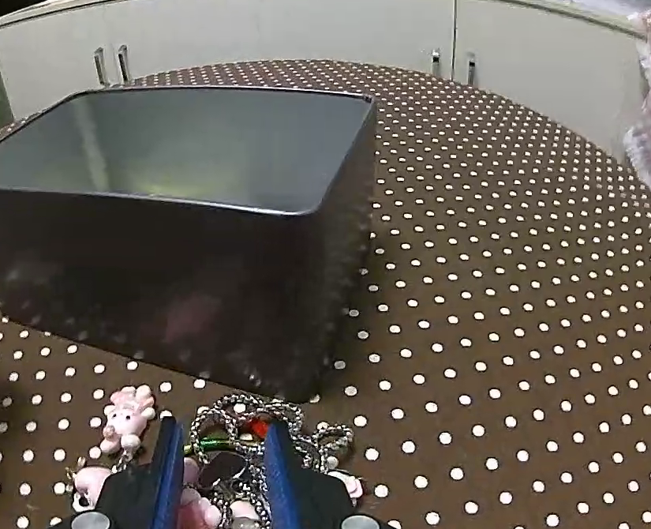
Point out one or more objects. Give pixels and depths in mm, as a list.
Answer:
- dotted worktop [498,353]: 167 mm

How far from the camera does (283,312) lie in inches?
4.95

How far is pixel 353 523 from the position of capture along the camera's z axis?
73mm

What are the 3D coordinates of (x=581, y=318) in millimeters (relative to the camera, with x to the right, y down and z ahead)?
(107, 19, 181)

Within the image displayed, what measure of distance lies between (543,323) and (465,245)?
0.054m

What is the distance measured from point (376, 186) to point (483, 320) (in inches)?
4.12

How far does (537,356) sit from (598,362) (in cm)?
2.7

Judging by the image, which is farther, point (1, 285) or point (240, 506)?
point (1, 285)

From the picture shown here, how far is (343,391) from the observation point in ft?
0.502

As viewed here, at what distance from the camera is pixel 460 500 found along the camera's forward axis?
4.87 inches

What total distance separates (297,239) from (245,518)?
6.9 cm

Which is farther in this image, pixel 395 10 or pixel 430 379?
pixel 395 10

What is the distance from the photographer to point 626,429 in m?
0.140

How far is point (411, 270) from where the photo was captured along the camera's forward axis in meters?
0.202

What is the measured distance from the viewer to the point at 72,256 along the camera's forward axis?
0.135 meters

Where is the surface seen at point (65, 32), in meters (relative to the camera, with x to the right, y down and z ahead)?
(-0.587, -0.581, 0.957)

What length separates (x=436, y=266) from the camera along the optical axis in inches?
8.08

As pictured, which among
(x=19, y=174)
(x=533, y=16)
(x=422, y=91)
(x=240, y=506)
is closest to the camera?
(x=240, y=506)
